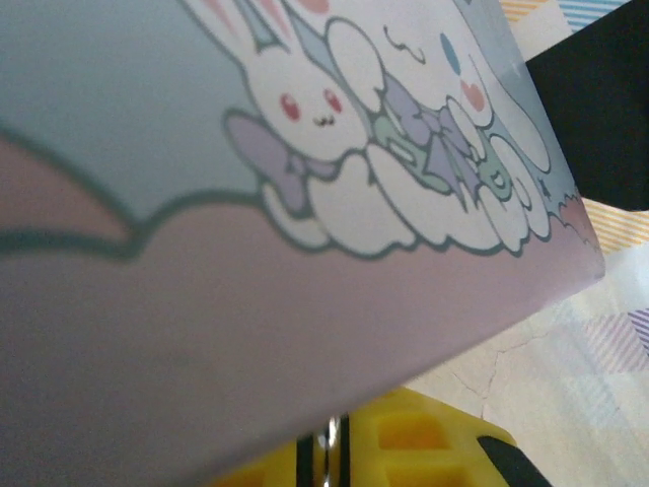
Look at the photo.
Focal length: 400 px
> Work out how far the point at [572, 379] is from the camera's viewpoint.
279 millimeters
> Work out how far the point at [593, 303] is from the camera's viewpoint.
399 millimeters
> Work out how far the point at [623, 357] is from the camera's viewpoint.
408 millimeters
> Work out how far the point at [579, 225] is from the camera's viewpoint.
100 millimeters
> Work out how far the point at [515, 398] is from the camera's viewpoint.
208 millimeters
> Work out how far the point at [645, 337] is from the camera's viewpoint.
556 millimeters
